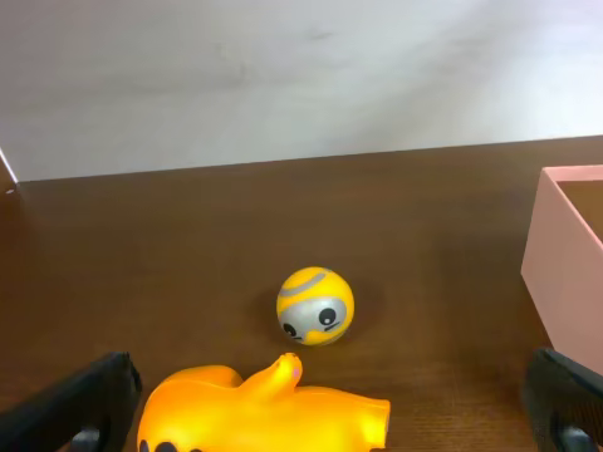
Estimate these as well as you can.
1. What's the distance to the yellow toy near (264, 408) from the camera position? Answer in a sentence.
The camera sees the yellow toy near (264, 408) at a depth of 22.1 cm.
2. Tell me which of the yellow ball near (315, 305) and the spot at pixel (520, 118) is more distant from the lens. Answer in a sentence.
Comparing the yellow ball near (315, 305) with the spot at pixel (520, 118), the object at greater depth is the spot at pixel (520, 118).
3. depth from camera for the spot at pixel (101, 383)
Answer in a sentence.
The distance between the camera and the spot at pixel (101, 383) comes out to 8.5 cm.
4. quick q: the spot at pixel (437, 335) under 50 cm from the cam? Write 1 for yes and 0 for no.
1
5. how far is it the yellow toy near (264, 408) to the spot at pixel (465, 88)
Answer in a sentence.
The yellow toy near (264, 408) and the spot at pixel (465, 88) sit about 50.5 cm from each other.
